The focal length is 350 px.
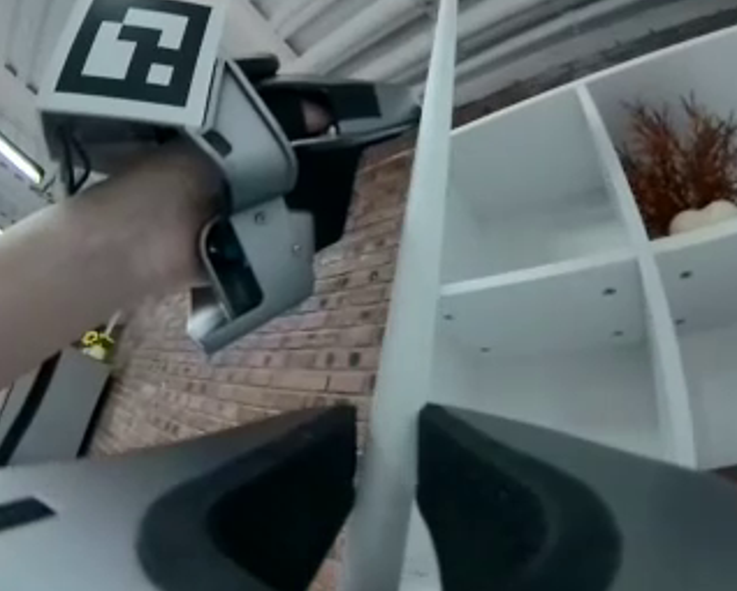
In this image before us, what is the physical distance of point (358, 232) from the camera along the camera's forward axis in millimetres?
1126

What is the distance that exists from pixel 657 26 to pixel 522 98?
21.46 inches

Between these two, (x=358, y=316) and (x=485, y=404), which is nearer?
(x=485, y=404)

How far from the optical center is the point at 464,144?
1.835ft

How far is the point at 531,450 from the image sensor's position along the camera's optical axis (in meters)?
0.08

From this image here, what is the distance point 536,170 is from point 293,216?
0.57m

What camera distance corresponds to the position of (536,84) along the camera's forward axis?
94.5cm

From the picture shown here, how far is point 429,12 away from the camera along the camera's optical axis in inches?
33.82

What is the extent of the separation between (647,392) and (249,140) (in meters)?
0.56

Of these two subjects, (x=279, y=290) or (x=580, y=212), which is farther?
(x=580, y=212)

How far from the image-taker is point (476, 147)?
0.56 metres

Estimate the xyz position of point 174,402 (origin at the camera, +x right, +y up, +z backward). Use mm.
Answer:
(-786, -457, -1356)

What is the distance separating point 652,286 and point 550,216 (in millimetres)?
417

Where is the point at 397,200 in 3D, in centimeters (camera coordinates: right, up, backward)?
(9.2, 30.1, -108.2)

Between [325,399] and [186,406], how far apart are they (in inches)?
28.87

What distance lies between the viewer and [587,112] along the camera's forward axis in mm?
365

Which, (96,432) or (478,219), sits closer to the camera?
(478,219)

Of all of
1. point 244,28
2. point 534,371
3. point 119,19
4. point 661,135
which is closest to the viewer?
point 119,19

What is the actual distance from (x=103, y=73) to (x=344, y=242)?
1.07m

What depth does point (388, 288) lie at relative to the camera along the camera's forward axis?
3.020 feet

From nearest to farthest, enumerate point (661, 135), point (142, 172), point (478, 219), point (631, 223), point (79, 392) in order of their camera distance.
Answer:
point (142, 172)
point (631, 223)
point (661, 135)
point (478, 219)
point (79, 392)

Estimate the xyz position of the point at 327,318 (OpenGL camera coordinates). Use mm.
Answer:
(-116, -68, -1015)

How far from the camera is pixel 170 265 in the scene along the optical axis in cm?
14.2
